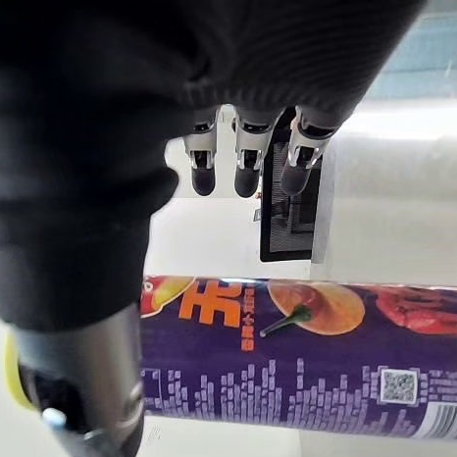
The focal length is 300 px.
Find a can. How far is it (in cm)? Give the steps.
Pixel: (383, 360)
Endpoints: (330, 431), (334, 284)
Apparent size = √((334 - 330)² + (431 - 284)²) = 147 px
Real size ≈ 6.7 cm
Depth = focal length × real size / apparent size = 300 × 6.7 / 147 = 13.7 cm
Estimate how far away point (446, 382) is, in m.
0.122
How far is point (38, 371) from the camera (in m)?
0.069
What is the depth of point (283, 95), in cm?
7.0
